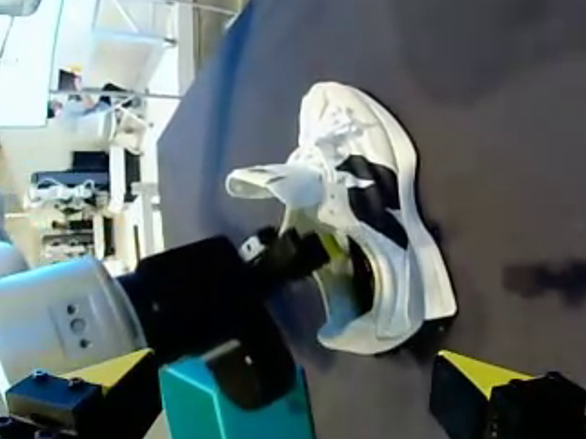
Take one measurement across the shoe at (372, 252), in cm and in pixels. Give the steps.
Physical span: about 21.1 cm
Opposite edges: (298, 132), (420, 329)
Apparent span = sqrt((420 - 298)^2 + (329 - 132)^2) = 232 px
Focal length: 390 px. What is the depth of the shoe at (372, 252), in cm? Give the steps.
Depth = focal length * physical span / apparent span = 390 * 21.1 / 232 = 35.5 cm
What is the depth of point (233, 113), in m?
0.697
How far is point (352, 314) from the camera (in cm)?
32.6
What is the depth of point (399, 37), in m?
0.371
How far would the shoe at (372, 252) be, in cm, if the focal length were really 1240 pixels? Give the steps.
Depth = focal length * physical span / apparent span = 1240 * 21.1 / 232 = 112.8 cm
